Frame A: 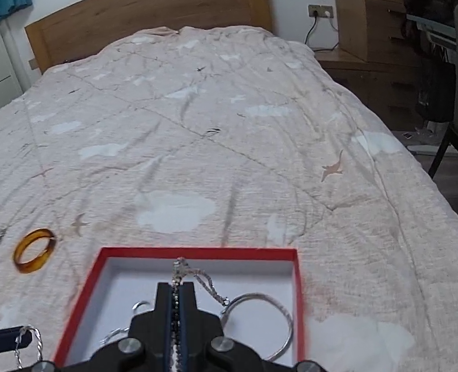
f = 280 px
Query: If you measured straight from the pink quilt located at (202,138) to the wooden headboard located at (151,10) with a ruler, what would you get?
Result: roughly 1360 mm
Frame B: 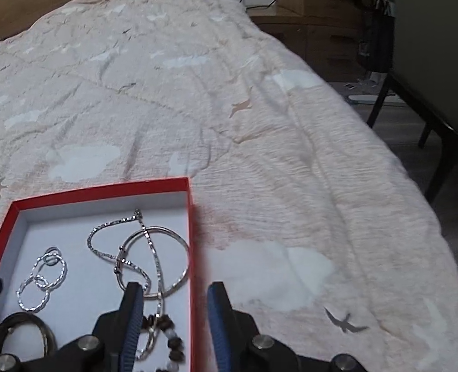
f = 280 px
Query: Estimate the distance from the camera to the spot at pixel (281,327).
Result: roughly 180 mm
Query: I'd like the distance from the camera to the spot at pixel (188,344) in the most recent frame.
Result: roughly 180 mm
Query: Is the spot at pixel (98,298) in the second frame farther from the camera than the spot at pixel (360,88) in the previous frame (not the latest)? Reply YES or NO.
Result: NO
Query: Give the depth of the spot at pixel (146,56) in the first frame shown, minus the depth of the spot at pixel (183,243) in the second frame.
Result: 886 mm
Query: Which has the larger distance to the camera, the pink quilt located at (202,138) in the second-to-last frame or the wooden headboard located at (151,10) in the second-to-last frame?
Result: the wooden headboard
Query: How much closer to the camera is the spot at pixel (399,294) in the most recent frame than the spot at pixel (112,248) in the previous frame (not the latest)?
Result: 82 mm
